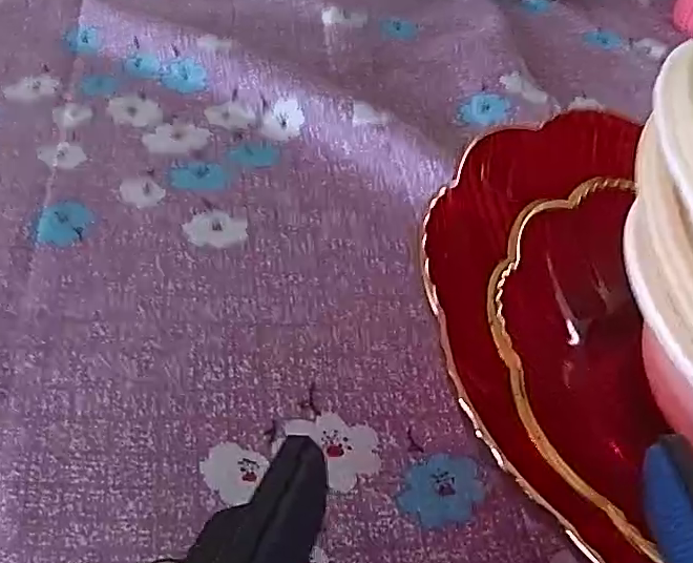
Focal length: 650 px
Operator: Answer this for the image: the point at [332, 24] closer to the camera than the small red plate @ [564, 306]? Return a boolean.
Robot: false
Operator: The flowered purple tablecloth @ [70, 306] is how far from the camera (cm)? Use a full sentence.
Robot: In this image, the depth of the flowered purple tablecloth @ [70, 306] is roughly 18.3 cm.
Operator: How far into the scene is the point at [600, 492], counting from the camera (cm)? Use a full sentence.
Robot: The point at [600, 492] appears at a camera distance of 12.8 cm.
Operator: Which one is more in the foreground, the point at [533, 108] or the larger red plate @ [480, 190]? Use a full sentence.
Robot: Looking at the point at [533, 108] and the larger red plate @ [480, 190], what sits nearer the lens is the larger red plate @ [480, 190].
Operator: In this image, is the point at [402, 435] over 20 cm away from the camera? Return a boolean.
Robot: false
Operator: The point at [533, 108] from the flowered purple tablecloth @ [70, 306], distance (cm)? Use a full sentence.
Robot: The straight-line distance between the point at [533, 108] and the flowered purple tablecloth @ [70, 306] is 22.3 cm.
